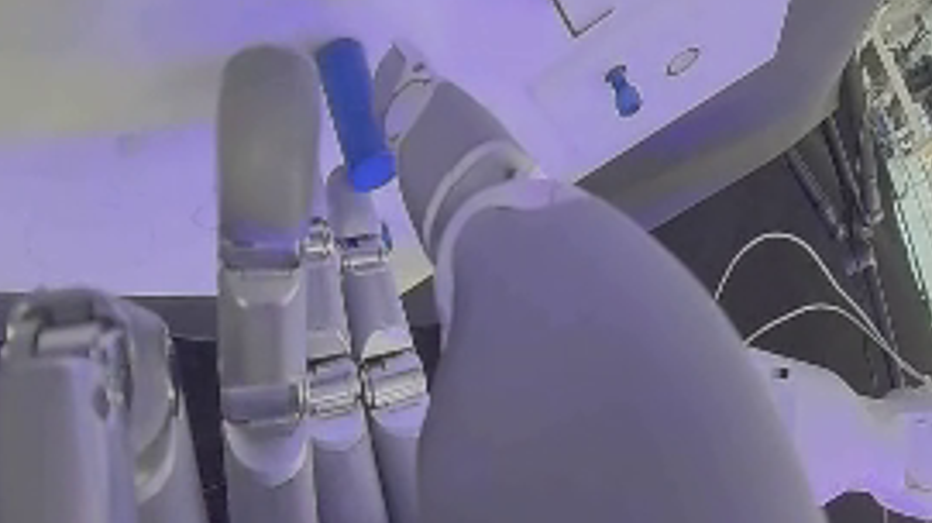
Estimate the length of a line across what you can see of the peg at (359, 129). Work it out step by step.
Real span ≈ 4.2 cm
Opposite edges: (335, 39), (376, 188)
Apparent span = √((376 - 335)² + (188 - 39)²) = 155 px
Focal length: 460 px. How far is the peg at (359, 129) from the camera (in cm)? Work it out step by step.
Distance = focal length · real span / apparent span = 460 · 4.2 / 155 = 12.5 cm
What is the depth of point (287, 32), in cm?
13.5
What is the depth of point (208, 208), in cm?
20.3
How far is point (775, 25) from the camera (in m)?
0.25
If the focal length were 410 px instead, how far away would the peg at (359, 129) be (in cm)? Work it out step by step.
Distance = focal length · real span / apparent span = 410 · 4.2 / 155 = 11.1 cm
